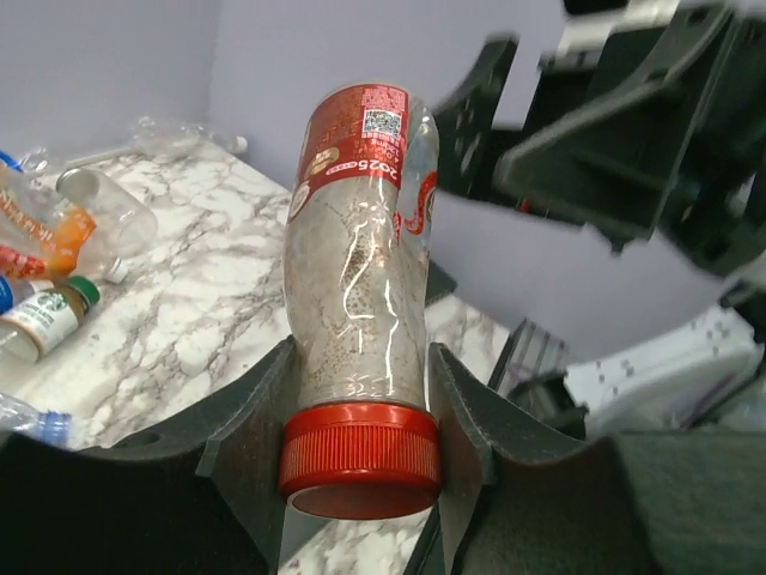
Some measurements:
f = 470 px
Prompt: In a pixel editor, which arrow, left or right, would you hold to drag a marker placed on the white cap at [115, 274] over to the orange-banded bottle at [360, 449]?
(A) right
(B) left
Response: A

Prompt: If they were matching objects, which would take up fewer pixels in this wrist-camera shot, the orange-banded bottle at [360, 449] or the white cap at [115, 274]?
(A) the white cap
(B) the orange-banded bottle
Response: A

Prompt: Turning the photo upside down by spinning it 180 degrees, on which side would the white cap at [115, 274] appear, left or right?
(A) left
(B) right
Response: B

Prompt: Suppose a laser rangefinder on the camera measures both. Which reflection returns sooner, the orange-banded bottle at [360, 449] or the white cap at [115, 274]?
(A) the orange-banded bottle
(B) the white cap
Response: A

